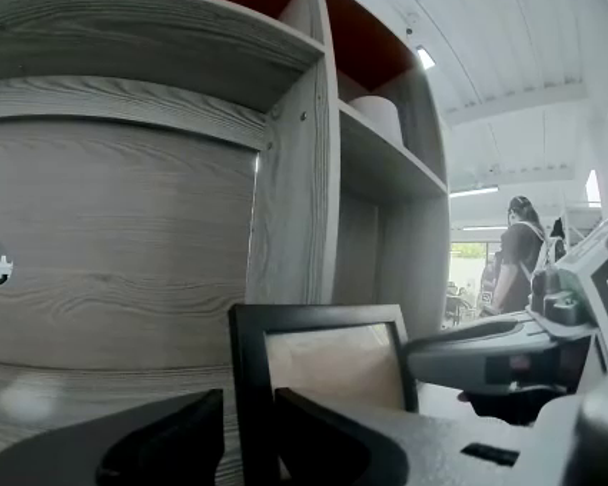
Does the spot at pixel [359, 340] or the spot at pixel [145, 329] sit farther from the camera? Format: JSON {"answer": "spot at pixel [145, 329]"}
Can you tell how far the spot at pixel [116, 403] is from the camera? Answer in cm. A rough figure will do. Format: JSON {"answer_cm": 10}
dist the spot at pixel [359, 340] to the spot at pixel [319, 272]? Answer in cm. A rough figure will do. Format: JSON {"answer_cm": 6}
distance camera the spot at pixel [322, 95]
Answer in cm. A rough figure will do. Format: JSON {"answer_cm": 18}
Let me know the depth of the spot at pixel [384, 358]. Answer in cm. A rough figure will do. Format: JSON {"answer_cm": 15}
